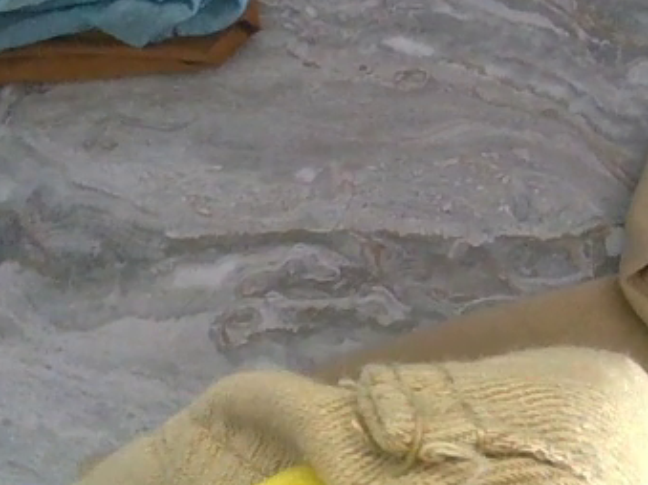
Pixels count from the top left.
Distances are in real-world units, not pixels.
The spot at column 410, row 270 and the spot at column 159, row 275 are 5.3 inches apart.
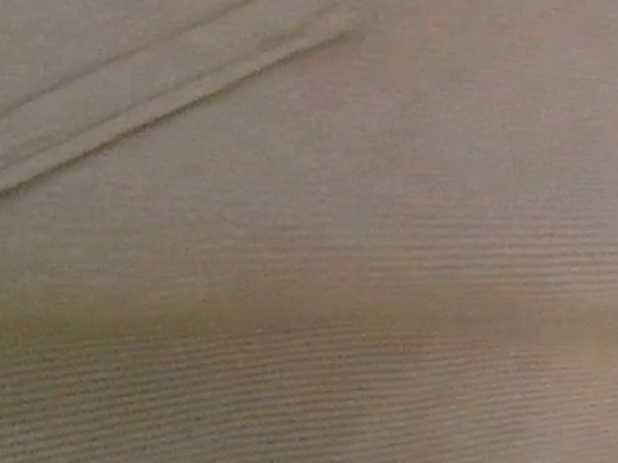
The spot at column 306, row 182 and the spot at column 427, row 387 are 1.5 inches apart.
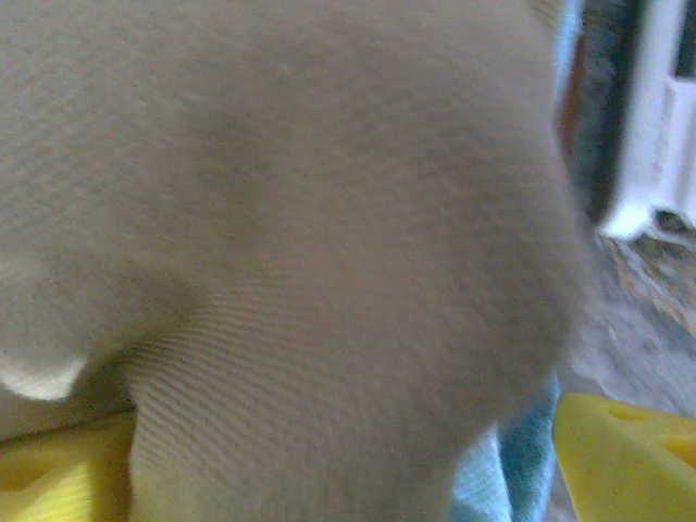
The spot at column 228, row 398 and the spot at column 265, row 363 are 0.3 inches apart.
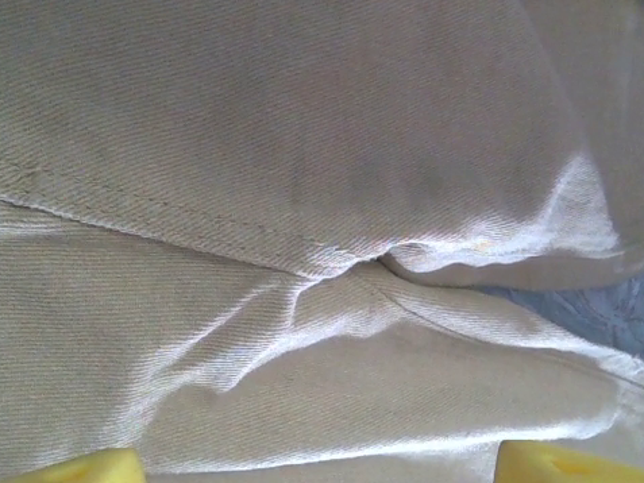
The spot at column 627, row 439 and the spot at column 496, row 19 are 10.5 inches apart.
